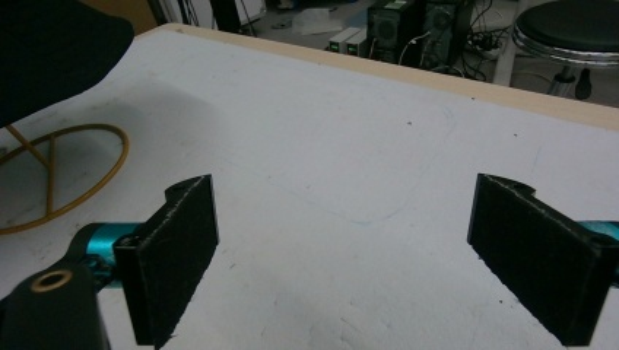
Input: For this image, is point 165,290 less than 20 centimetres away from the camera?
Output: Yes.
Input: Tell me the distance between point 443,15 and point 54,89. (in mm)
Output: Around 1579 millimetres, point to point.
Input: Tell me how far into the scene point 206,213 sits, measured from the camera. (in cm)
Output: 9 centimetres from the camera.
